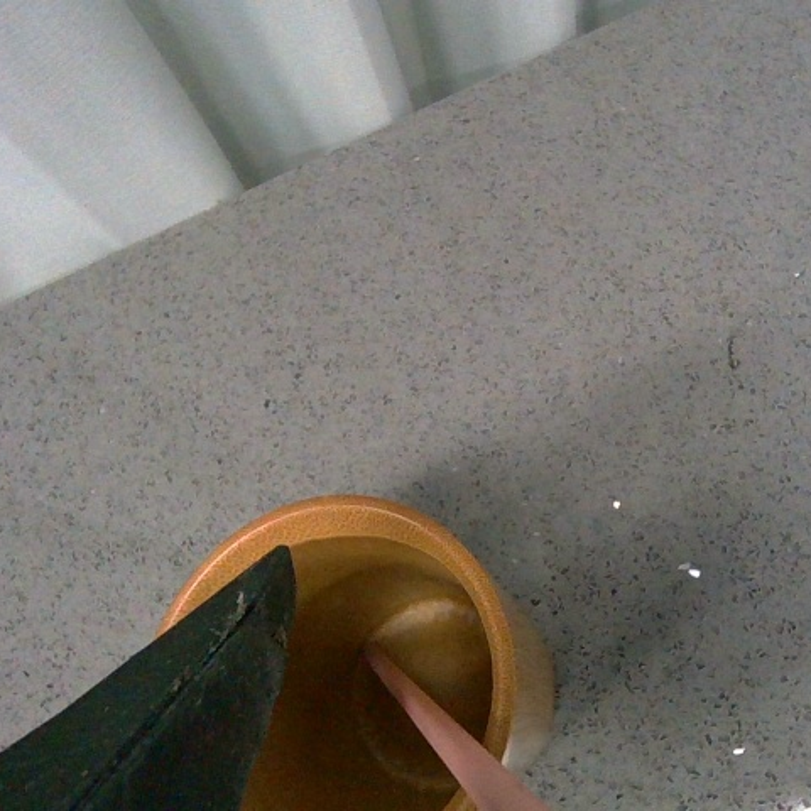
**Question:** In this picture, the chopstick is left of the gripper or right?
**Answer:** Left

**Question:** Forward distance along the tool axis, fingertips to the chopstick?
**Answer:** 0.8 cm

**Question:** End effector frame, image vertical: up or down toward the chopstick?
**Answer:** Down

